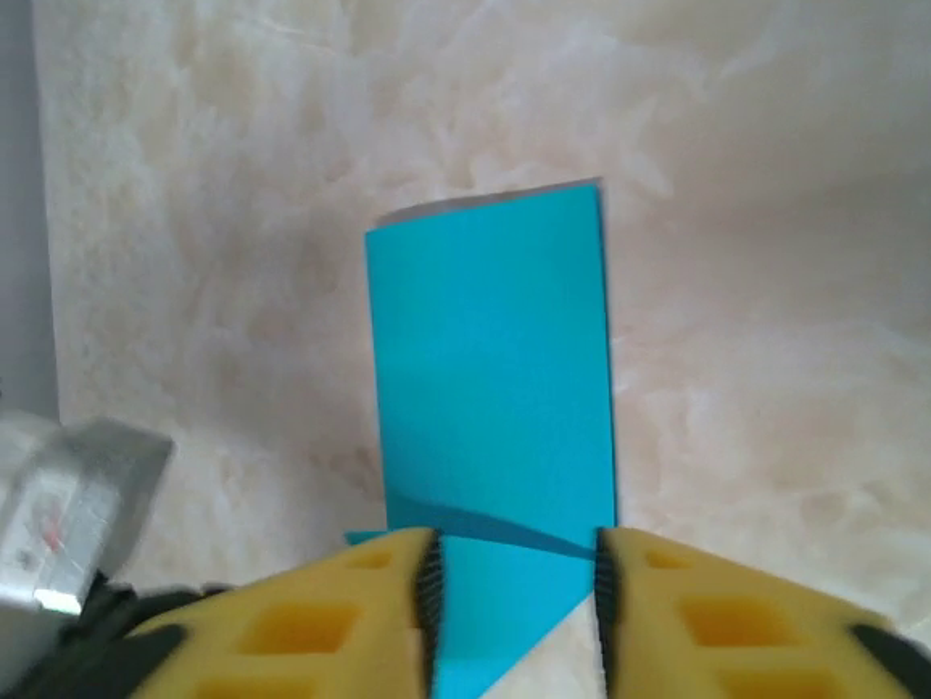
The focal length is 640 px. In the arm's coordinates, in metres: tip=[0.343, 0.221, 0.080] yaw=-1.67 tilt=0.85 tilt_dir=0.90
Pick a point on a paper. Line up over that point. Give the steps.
Paper: pixel (488, 295)
Going straight down, the gripper lands at: (735, 464)
Error right in the image ≈ -0.078 m
Error up in the image ≈ 0.039 m
Image right, in the arm's axes = (cos(yaw), sin(yaw)) = (cos(-1.67), sin(-1.67)) = (-0.099, -0.995)
Image up, in the arm's axes = (-sin(yaw), cos(yaw)) = (0.995, -0.099)
Move = error right × image right + error up × image up = -0.078 × (-0.099, -0.995) + 0.039 × (0.995, -0.099) = (0.047, 0.074) m
Target = tip + move = (0.343, 0.221) + (0.047, 0.074) = (0.390, 0.295) m
Distance to move = √(0.047² + 0.074²) = 0.088 m
Lined up already (within 0.02 m)? 0.088 ≥ 0.02, so no
